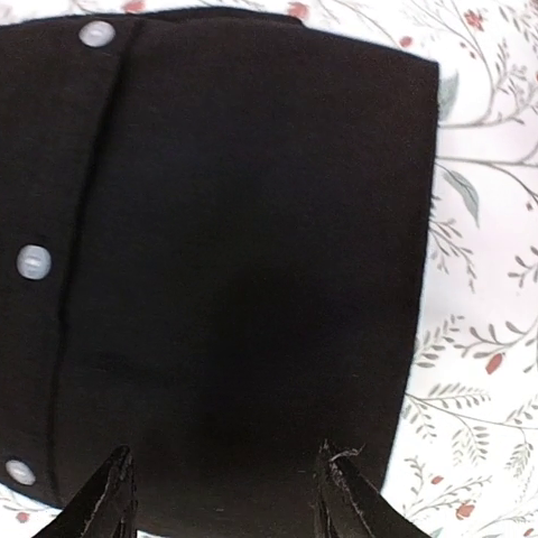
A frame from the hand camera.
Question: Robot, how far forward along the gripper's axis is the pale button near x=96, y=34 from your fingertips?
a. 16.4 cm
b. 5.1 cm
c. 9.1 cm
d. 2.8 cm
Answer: c

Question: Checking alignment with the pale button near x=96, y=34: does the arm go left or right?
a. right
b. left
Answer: b

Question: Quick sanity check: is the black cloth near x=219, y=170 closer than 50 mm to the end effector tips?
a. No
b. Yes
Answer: a

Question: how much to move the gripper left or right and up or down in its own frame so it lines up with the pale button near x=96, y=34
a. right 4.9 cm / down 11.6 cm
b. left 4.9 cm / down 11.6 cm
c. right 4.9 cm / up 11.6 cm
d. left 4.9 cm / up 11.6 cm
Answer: d

